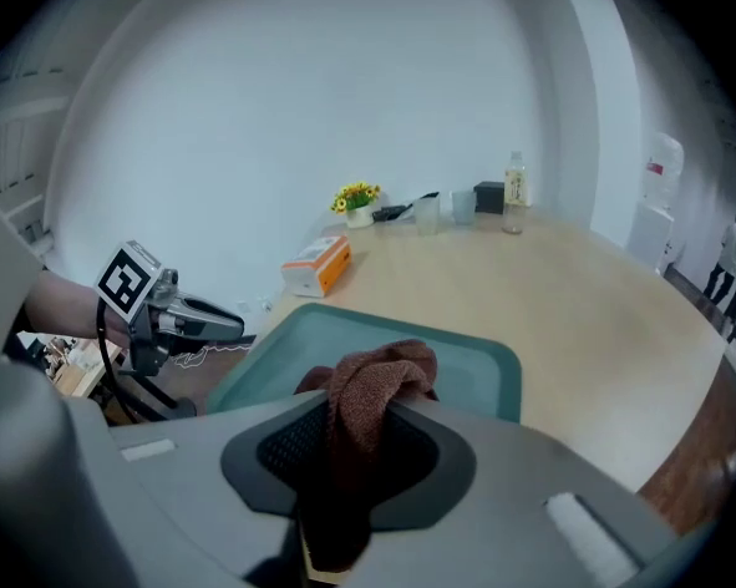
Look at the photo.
(1) Range to point <431, 178>? A rough figure will do.
Solution: Roughly 756 mm
(2) Range to point <290, 374>? A rough figure will do.
Solution: Roughly 229 mm
(3) Range to the tray seen at <468, 358>? A rough figure will do.
Solution: Roughly 201 mm
(4) Range to point <282, 283>? A rough figure will do.
Solution: Roughly 1088 mm
(5) Range to point <326, 247>? A rough figure will do.
Solution: Roughly 384 mm
